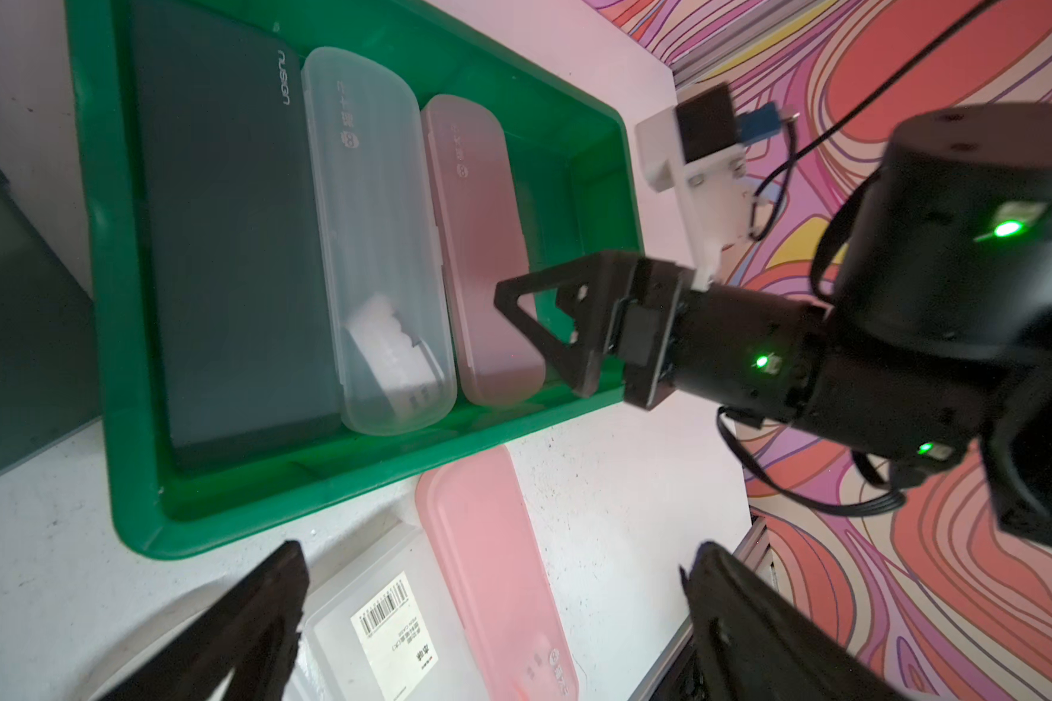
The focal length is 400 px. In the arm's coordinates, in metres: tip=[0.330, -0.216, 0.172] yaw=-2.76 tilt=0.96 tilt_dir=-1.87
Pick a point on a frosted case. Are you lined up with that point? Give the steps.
Frosted case: pixel (350, 568)
Spot straight below the gripper: (342, 510)
Gap right in the picture ~ 0.030 m
Gap up in the picture ~ -0.038 m
Picture right, in the arm's axes = (cos(yaw), sin(yaw)) = (cos(-2.76), sin(-2.76)) = (-0.928, -0.372)
Picture up, in the arm's axes = (-sin(yaw), cos(yaw)) = (0.372, -0.928)
Move = gap right * picture right + gap up * picture up = 0.030 * (-0.928, -0.372) + (-0.038) * (0.372, -0.928) = (-0.042, 0.024) m
Goal = tip + move = (0.330, -0.216) + (-0.042, 0.024) = (0.288, -0.192) m
Length of the move = sqrt((-0.042)**2 + 0.024**2) = 0.048 m
Lined up (within 0.02 m)? 0.048 >= 0.02, so no
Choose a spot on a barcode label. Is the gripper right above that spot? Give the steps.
Barcode label: pixel (381, 611)
Spot straight below the gripper: (342, 510)
Gap right in the picture ~ 0.040 m
Gap up in the picture ~ -0.055 m
Picture right, in the arm's axes = (cos(yaw), sin(yaw)) = (cos(-2.76), sin(-2.76)) = (-0.928, -0.372)
Picture up, in the arm's axes = (-sin(yaw), cos(yaw)) = (0.372, -0.928)
Move = gap right * picture right + gap up * picture up = 0.040 * (-0.928, -0.372) + (-0.055) * (0.372, -0.928) = (-0.058, 0.036) m
Goal = tip + move = (0.330, -0.216) + (-0.058, 0.036) = (0.272, -0.180) m
Length of the move = sqrt((-0.058)**2 + 0.036**2) = 0.068 m
Lined up (within 0.02 m)? 0.068 >= 0.02, so no
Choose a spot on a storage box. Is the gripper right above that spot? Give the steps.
Storage box: pixel (295, 494)
Spot straight below the gripper: (342, 510)
Gap right in the picture ~ -0.019 m
Gap up in the picture ~ 0.008 m
Picture right, in the arm's axes = (cos(yaw), sin(yaw)) = (cos(-2.76), sin(-2.76)) = (-0.928, -0.372)
Picture up, in the arm's axes = (-sin(yaw), cos(yaw)) = (0.372, -0.928)
Move = gap right * picture right + gap up * picture up = -0.019 * (-0.928, -0.372) + 0.008 * (0.372, -0.928) = (0.021, 0.000) m
Goal = tip + move = (0.330, -0.216) + (0.021, 0.000) = (0.351, -0.216) m
Length of the move = sqrt(0.021**2 + 0.000**2) = 0.021 m
Lined up (within 0.02 m)? 0.021 >= 0.02, so no
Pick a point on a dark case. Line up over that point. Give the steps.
Dark case: pixel (221, 237)
Spot straight below the gripper: (342, 510)
Gap right in the picture ~ -0.053 m
Gap up in the picture ~ 0.111 m
Picture right, in the arm's axes = (cos(yaw), sin(yaw)) = (cos(-2.76), sin(-2.76)) = (-0.928, -0.372)
Picture up, in the arm's axes = (-sin(yaw), cos(yaw)) = (0.372, -0.928)
Move = gap right * picture right + gap up * picture up = -0.053 * (-0.928, -0.372) + 0.111 * (0.372, -0.928) = (0.090, -0.083) m
Goal = tip + move = (0.330, -0.216) + (0.090, -0.083) = (0.420, -0.299) m
Length of the move = sqrt(0.090**2 + (-0.083)**2) = 0.122 m
Lined up already (within 0.02 m)? 0.122 >= 0.02, so no
